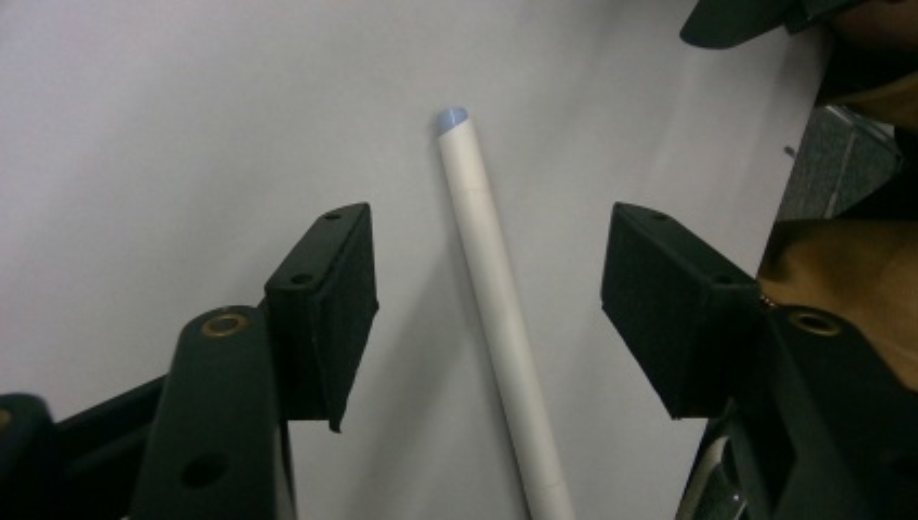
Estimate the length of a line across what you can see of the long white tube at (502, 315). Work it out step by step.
True size ≈ 1.2 cm
Edge pixels: (483, 321), (520, 311)
Size in pixels = sqrt((520 - 483)^2 + (321 - 311)^2) = 38 px
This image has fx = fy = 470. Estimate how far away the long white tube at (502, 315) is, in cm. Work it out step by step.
Distance from the camera = focal length * true size / size in pixels = 470 * 1.2 / 38 = 14.8 cm
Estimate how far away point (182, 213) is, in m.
0.140
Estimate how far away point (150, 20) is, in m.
0.147
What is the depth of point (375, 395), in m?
0.143
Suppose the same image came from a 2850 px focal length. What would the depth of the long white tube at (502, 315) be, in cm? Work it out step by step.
Distance from the camera = focal length * true size / size in pixels = 2850 * 1.2 / 38 = 90.0 cm
